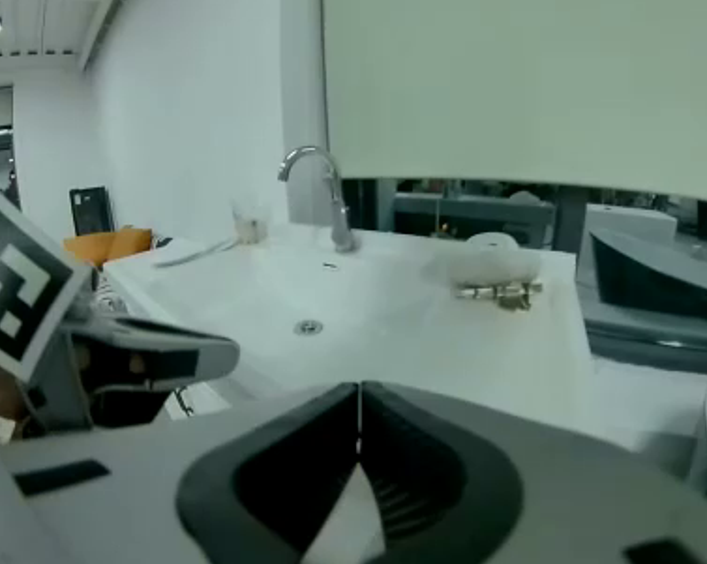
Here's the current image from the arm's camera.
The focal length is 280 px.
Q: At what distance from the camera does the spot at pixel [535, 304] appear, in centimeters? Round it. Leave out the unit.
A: 42
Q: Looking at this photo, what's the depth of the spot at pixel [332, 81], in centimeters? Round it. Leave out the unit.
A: 79
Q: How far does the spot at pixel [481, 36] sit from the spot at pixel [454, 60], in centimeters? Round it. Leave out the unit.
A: 9
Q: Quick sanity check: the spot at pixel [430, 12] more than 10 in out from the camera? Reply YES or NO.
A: YES
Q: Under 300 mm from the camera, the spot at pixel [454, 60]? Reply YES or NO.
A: NO
